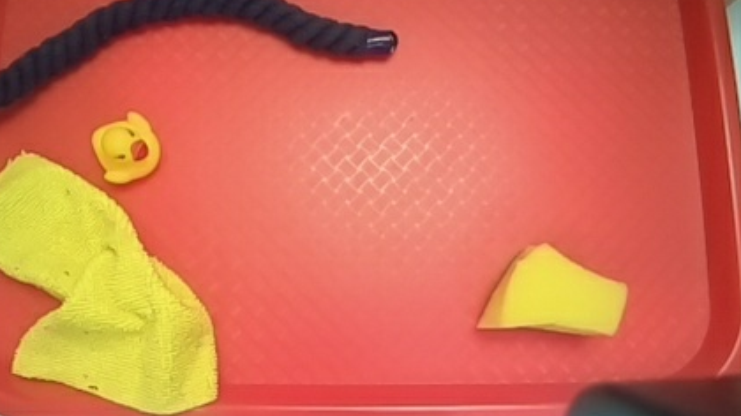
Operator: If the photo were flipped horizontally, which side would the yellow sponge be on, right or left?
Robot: left
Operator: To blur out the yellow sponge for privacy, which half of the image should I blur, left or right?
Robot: right
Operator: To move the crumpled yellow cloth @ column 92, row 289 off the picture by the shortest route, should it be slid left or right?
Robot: left
